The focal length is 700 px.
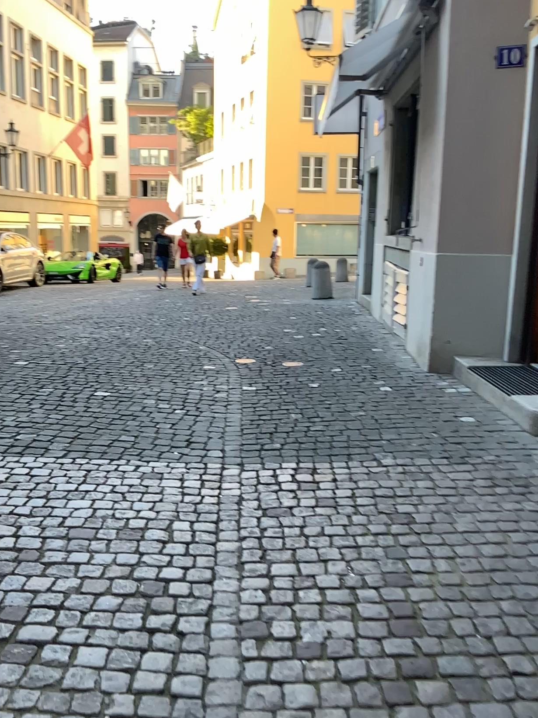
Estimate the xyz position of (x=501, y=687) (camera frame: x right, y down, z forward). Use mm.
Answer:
(635, 896, 1937)

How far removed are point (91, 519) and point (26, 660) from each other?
100 centimetres

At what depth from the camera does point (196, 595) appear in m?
2.43

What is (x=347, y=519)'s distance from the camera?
3.04 meters

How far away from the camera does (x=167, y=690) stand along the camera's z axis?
1.92 m

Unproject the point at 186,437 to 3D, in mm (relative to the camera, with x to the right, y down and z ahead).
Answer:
(-494, 473, 4182)

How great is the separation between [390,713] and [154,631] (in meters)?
0.77

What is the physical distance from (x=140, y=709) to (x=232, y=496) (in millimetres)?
1511

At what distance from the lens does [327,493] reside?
334 centimetres

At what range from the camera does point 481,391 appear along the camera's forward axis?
5007 millimetres

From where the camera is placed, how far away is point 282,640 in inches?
85.2

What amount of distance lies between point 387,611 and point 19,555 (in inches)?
53.5

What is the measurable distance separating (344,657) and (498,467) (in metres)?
1.84

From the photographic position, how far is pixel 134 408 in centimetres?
473

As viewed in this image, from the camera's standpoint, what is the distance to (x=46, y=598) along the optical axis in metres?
2.33

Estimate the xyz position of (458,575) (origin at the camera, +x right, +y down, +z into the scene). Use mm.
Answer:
(681, 777, 2535)

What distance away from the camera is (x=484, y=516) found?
9.96ft

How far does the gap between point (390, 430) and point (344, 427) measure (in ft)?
0.93
